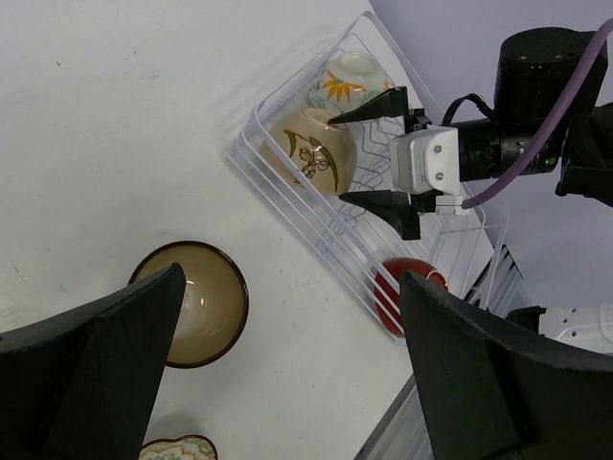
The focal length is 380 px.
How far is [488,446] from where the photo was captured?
3.07 inches

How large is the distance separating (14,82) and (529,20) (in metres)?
0.737

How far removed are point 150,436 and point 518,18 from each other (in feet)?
2.632

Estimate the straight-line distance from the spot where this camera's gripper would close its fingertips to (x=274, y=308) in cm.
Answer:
31.3

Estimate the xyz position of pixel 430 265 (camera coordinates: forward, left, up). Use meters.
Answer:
(0.519, -0.174, -0.046)

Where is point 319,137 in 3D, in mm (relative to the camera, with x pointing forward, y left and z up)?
(389, -15, 98)

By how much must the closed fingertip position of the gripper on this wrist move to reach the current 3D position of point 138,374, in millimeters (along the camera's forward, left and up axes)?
(-39, 44, -24)

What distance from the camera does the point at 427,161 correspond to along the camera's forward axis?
0.900 feet

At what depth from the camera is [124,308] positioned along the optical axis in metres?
0.102

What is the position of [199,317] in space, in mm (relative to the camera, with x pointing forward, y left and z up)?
(382, 108, -87)

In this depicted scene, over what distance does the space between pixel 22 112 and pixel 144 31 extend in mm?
170

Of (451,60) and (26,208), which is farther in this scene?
(451,60)

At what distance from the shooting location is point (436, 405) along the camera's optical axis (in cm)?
10.7

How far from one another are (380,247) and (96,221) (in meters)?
0.394

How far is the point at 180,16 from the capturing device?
0.466 meters

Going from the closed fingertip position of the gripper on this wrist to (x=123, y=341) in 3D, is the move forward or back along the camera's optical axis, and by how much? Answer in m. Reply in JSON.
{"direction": "back", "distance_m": 0.048}

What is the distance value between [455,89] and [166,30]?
0.560 m

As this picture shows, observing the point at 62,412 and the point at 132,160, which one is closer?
the point at 62,412

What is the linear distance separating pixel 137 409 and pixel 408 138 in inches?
10.06

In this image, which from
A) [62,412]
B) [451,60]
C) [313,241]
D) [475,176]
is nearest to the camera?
[62,412]

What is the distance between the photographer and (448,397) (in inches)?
3.82

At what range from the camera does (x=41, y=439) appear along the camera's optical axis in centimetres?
7.3

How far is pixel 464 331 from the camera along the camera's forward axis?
3.46 inches

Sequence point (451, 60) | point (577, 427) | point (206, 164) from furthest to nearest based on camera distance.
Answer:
point (451, 60) → point (206, 164) → point (577, 427)

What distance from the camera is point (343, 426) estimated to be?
18.60 inches

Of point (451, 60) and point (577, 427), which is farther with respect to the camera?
point (451, 60)

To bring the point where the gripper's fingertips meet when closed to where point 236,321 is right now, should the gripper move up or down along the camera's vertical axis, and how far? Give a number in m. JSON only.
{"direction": "down", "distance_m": 0.069}
